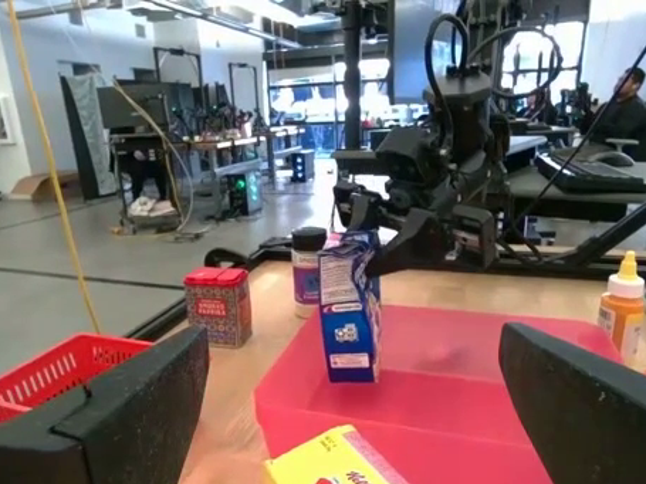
Q1. How much should the hand move in the plane perpendicular to the gripper's axis to point right at the yellow carton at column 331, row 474? (in centimeters)
A1. 0.2 left, 7.3 down

Q2. tell me up or down in the wrist image to point at the small red bin at column 88, row 354
A2. down

Q3. How far would my fingertips travel in a straight line to get to the yellow squeeze bottle at column 622, row 307? (in centimeters)
A3. 40.6

Q4. I need to center on the small red bin at column 88, row 354. Shift left or right?
A4. left

Q5. How far does the hand need to go straight ahead to be even with the yellow carton? (in centimeters)
A5. 3.1

